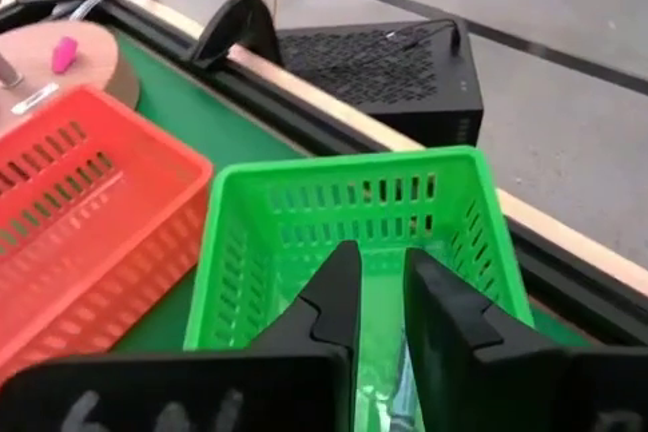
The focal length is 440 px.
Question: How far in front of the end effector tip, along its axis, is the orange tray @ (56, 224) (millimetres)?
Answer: Close to 126mm.

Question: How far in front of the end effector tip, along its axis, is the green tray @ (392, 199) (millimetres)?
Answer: Close to 87mm.

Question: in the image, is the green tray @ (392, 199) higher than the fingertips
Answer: Yes.

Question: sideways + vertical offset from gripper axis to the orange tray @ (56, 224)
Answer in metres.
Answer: Go 0.17m to the left and 0.05m down.

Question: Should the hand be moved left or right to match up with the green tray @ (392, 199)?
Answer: Pretty sure it's right.

